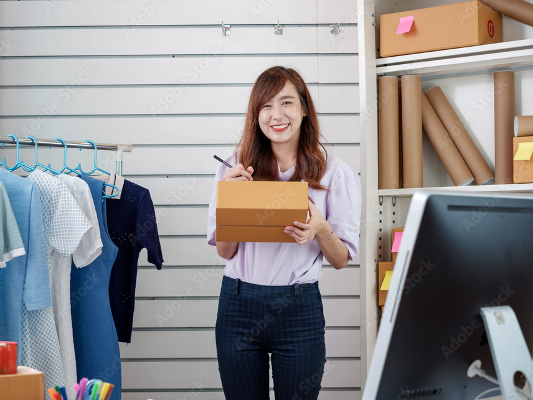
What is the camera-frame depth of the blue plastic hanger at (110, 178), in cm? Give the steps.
Edge pixels: (118, 145), (118, 199)
True size across the line of sight ≈ 23.3 cm
Apparent size = 199 − 145 = 54 px
Focal length ≈ 510 px
Distance from the camera = focal length × true size ÷ apparent size = 510 × 23.3 ÷ 54 = 220.1 cm
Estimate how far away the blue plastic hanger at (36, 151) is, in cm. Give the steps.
Edge pixels: (28, 135), (54, 174)
True size across the line of sight ≈ 19.9 cm
Apparent size = √((54 − 28)² + (174 − 135)²) = 47 px
Distance from the camera = focal length × true size ÷ apparent size = 510 × 19.9 ÷ 47 = 215.9 cm
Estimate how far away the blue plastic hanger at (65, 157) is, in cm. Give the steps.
Edge pixels: (63, 140), (69, 173)
True size across the line of sight ≈ 14.2 cm
Apparent size = √((69 − 63)² + (173 − 140)²) = 34 px
Distance from the camera = focal length × true size ÷ apparent size = 510 × 14.2 ÷ 34 = 213.0 cm
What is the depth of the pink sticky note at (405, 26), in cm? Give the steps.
Edge pixels: (412, 15), (396, 33)
True size across the line of sight ≈ 10.3 cm
Apparent size = √((412 − 396)² + (33 − 15)²) = 24 px
Distance from the camera = focal length × true size ÷ apparent size = 510 × 10.3 ÷ 24 = 218.9 cm
